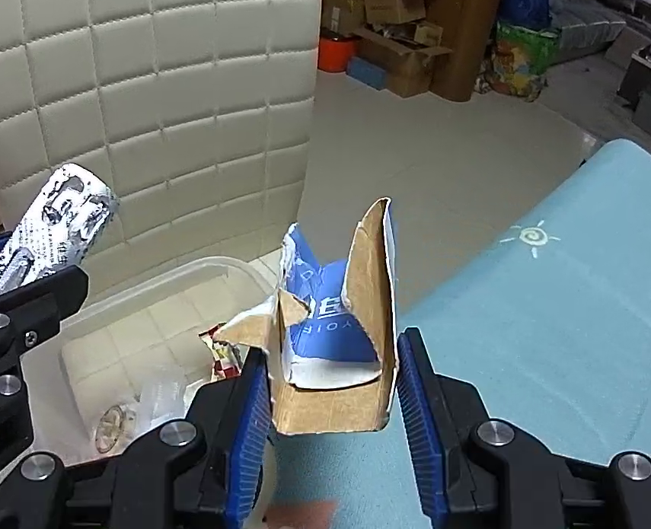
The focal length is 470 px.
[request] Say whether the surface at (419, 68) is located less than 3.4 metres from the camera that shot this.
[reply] yes
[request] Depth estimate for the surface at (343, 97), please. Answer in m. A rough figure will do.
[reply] 2.02 metres, roughly.
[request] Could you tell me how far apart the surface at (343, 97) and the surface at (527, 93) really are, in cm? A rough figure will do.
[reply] Straight line: 106 centimetres.
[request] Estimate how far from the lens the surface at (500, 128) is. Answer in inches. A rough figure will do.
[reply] 80 inches, roughly.
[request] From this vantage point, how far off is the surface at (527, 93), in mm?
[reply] Depth: 2268 millimetres.
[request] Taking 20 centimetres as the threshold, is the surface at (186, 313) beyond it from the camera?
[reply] yes
